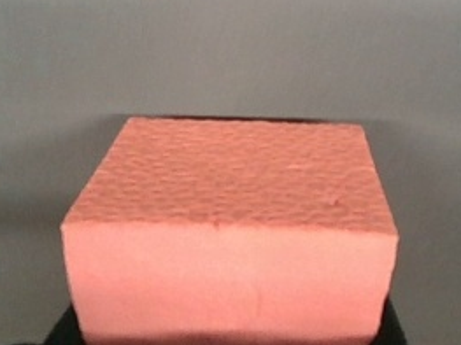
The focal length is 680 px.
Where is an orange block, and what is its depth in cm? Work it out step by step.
Position in the image: (230, 244)
Endpoints: (74, 302), (382, 302)
Size in the image = 382 - 74 = 308 px
Real size ≈ 5.8 cm
Distance from the camera = focal length * real size / size in the image = 680 * 5.8 / 308 = 12.8 cm
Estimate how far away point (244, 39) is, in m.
0.177
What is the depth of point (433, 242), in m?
0.191
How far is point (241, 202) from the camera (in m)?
0.131
